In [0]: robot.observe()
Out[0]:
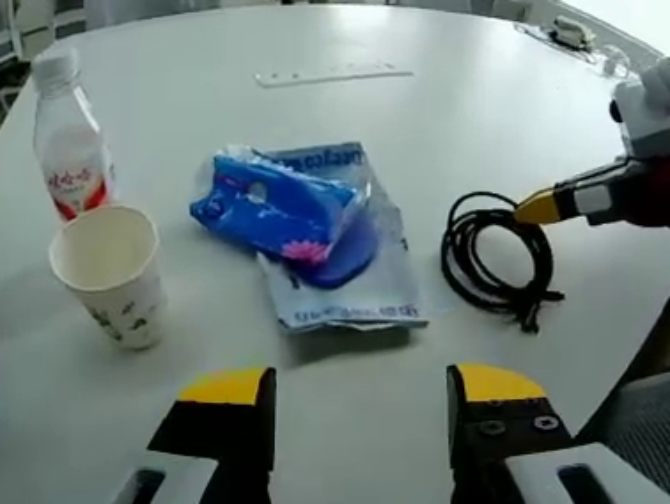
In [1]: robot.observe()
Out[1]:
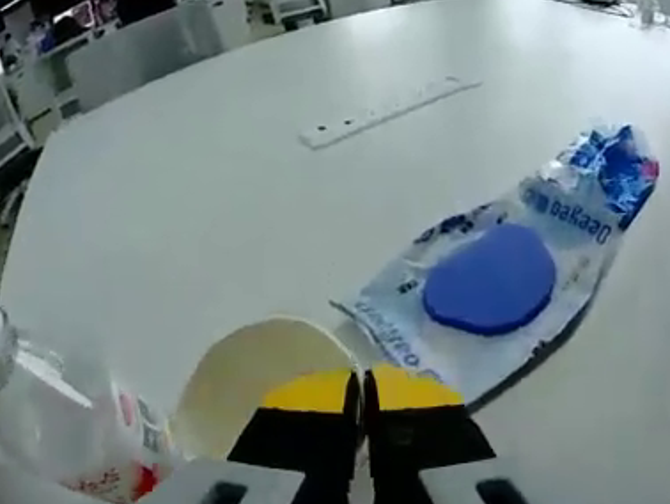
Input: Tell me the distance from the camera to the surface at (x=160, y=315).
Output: 27.8 cm, roughly.
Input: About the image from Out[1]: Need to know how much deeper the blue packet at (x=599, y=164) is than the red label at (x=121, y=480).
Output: By about 16.0 cm.
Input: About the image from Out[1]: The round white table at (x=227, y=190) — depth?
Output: I'd estimate 38.1 cm.
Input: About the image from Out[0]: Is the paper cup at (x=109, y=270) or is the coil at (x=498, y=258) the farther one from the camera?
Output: The more distant is the coil.
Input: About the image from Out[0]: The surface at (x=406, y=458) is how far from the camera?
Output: It's roughly 20.2 cm from the lens.
